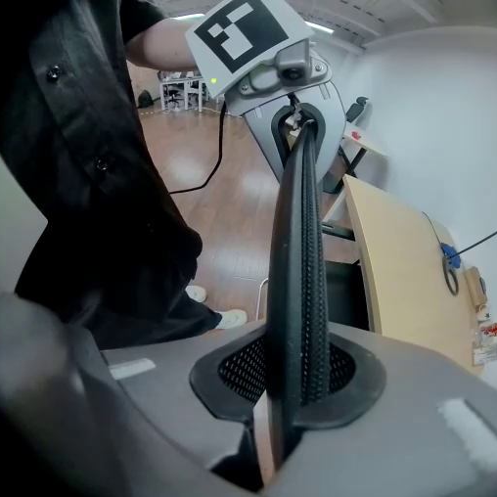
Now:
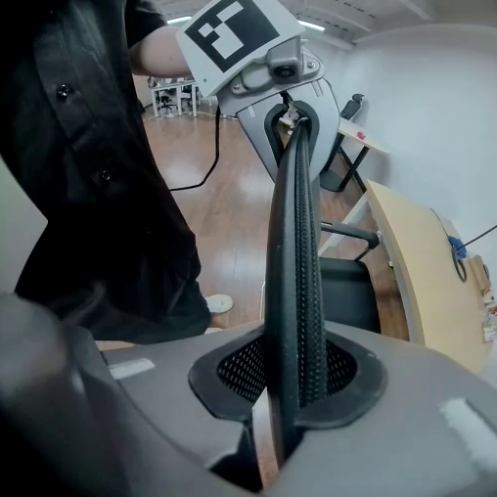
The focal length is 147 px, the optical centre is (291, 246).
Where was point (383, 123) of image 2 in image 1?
[384, 126]
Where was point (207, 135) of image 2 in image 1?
[212, 131]
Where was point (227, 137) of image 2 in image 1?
[229, 133]
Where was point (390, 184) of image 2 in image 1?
[387, 187]
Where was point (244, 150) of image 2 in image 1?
[242, 147]
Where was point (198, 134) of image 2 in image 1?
[203, 129]
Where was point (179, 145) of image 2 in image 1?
[180, 139]
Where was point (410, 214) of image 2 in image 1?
[393, 213]
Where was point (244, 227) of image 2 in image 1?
[229, 221]
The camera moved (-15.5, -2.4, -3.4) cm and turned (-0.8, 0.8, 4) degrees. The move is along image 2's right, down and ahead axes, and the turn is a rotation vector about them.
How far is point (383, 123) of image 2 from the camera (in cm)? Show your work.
Match in image 1: (384, 126)
Lens distortion: too large to triangulate
Estimated depth: about 155.1 cm
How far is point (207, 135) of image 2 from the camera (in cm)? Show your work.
Match in image 1: (212, 131)
Lens distortion: too large to triangulate
Estimated depth: about 185.3 cm
